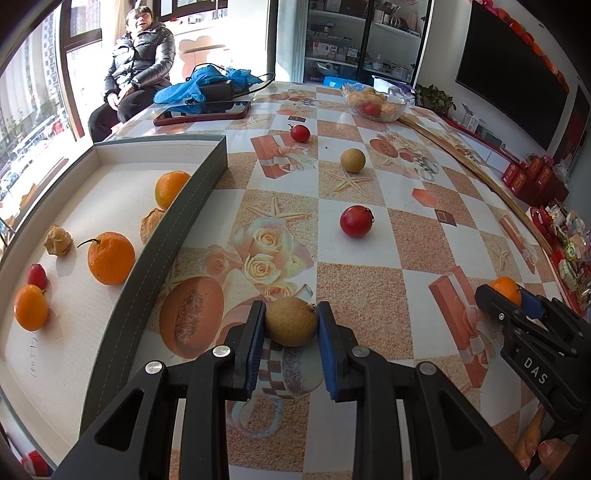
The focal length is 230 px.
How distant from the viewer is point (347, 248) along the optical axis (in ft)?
0.526

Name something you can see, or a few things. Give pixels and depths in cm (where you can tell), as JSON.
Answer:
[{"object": "phone", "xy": [202, 112], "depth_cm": 29.7}, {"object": "tan round fruit", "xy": [291, 322], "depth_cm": 10.2}, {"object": "grey box", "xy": [177, 236], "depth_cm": 14.2}, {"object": "red fruit", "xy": [355, 220], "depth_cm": 15.4}, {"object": "seated person", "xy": [137, 59]}]

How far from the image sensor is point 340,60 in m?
1.263

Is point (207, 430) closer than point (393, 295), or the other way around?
point (207, 430)

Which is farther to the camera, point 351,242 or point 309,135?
point 309,135

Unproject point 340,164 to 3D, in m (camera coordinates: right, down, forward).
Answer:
(0.054, -0.095, 0.229)

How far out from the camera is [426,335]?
12.3 cm

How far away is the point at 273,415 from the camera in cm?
9.3

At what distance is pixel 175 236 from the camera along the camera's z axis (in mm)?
139

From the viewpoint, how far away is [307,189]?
197 mm

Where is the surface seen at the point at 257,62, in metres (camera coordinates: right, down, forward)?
(-0.209, -1.206, 1.062)

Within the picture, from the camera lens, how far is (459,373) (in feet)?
0.346

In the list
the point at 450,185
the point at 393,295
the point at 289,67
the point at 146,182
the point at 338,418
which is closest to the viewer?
the point at 338,418

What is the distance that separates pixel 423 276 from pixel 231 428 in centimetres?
16.1

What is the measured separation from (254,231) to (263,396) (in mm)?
110

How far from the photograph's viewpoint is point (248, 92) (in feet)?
1.133

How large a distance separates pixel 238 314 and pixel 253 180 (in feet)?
0.409

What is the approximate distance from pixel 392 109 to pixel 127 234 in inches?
16.39
